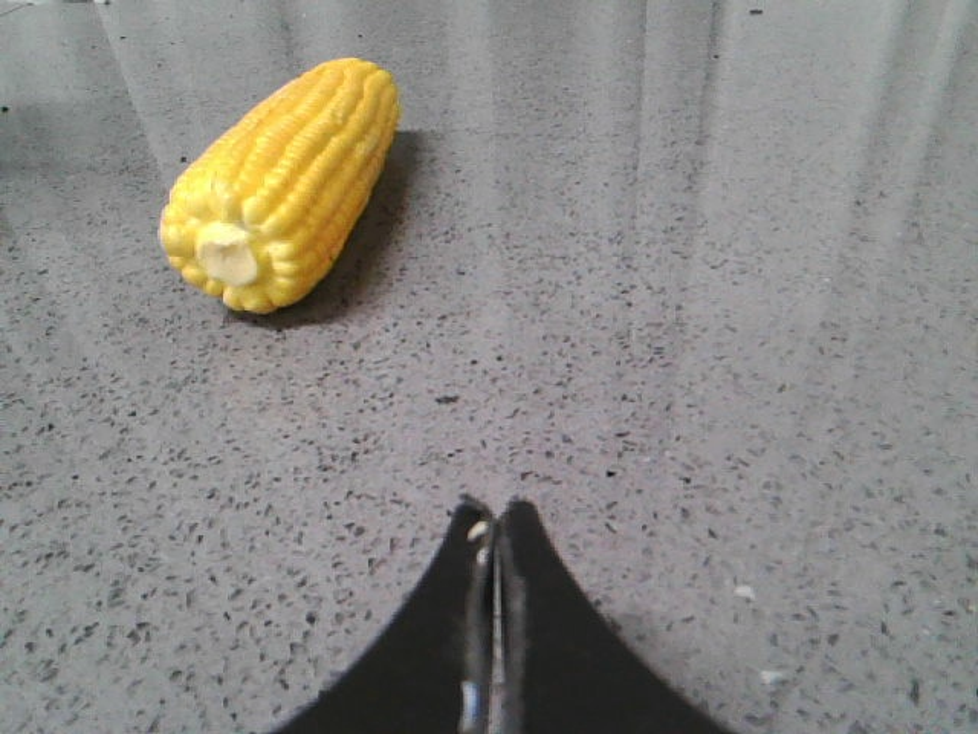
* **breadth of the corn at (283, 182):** 5 centimeters
